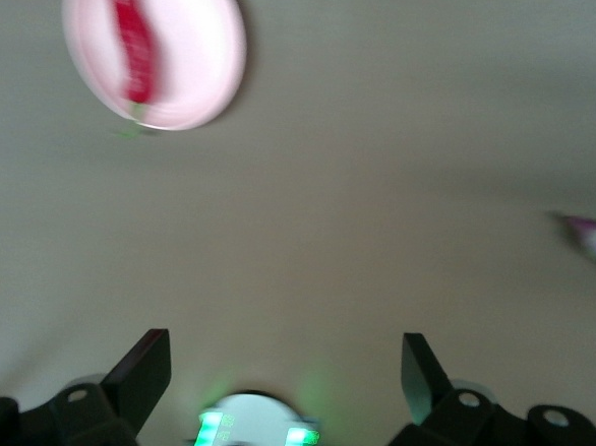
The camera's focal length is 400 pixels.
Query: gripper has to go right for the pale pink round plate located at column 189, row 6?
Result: nope
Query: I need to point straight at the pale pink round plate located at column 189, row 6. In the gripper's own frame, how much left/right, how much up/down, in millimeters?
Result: 121 millimeters left, 254 millimeters up
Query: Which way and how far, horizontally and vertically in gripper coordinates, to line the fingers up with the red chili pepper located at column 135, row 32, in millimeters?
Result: 177 millimeters left, 225 millimeters up
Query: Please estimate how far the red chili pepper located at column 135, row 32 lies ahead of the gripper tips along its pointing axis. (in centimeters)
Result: 27.2 centimeters
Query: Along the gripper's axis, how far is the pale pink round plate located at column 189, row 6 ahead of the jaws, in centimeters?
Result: 28.0 centimeters
